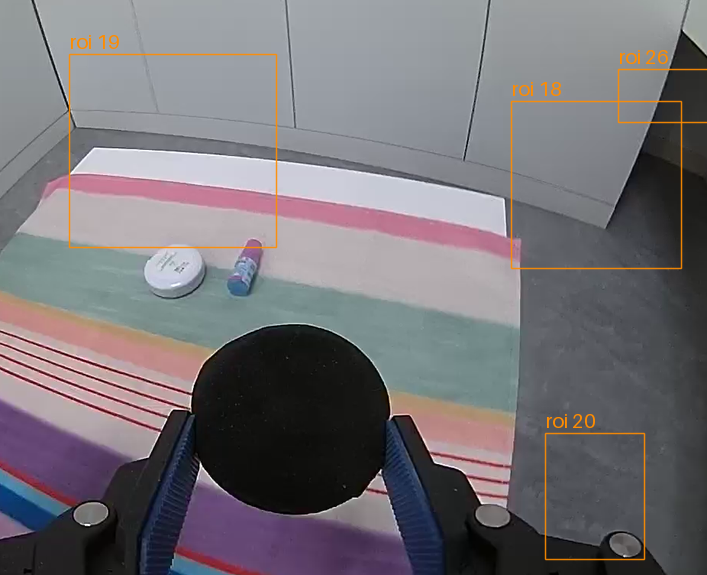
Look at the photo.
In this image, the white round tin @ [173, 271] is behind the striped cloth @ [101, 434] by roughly 8.8 cm.
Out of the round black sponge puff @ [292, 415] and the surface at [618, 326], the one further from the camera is the surface at [618, 326].
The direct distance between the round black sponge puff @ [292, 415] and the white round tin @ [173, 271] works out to 32.7 cm.
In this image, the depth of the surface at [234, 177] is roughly 51.7 cm.
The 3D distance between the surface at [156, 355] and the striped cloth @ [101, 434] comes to 8.2 cm.
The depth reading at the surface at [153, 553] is 6.7 cm.
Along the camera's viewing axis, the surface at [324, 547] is 27.7 cm out.
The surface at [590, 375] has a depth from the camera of 89.2 cm.
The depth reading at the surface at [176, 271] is 40.3 cm.
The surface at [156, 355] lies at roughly 36.3 cm from the camera.
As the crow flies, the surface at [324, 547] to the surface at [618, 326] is 94.9 cm.
